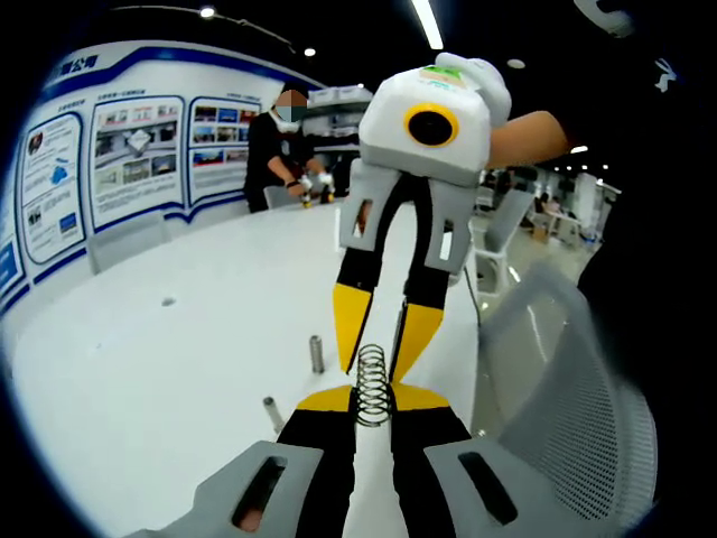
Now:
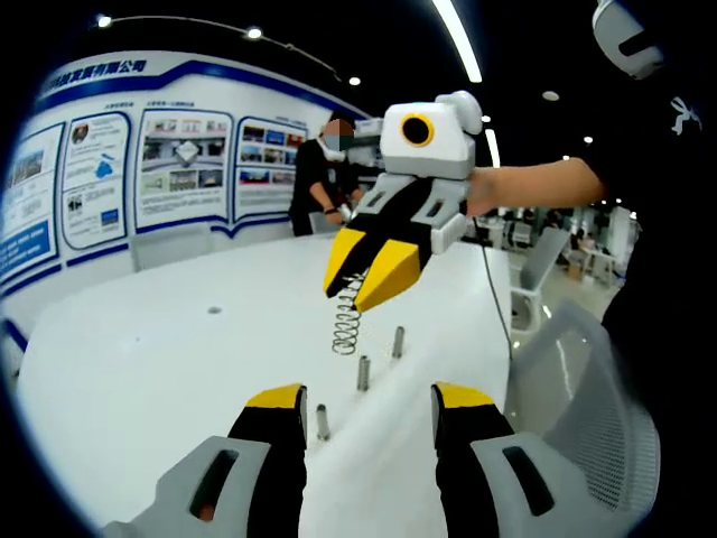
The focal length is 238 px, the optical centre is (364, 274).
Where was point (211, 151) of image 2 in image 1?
[163, 137]
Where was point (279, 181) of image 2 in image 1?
[233, 158]
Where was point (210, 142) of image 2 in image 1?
[161, 128]
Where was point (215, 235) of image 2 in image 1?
[170, 223]
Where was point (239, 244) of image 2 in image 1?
[194, 229]
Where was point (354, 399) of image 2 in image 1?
[310, 383]
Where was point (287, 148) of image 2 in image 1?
[240, 124]
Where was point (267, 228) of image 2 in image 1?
[223, 208]
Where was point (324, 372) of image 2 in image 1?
[280, 356]
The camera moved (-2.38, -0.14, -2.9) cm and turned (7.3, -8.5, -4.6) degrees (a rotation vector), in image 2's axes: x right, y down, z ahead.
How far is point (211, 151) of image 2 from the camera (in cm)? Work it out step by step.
Same point in image 1: (163, 137)
Lens distortion: too large to triangulate
Estimated depth ≈ 161.7 cm
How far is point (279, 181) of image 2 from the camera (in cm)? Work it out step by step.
Same point in image 1: (233, 158)
Lens distortion: too large to triangulate
Estimated depth ≈ 239.2 cm
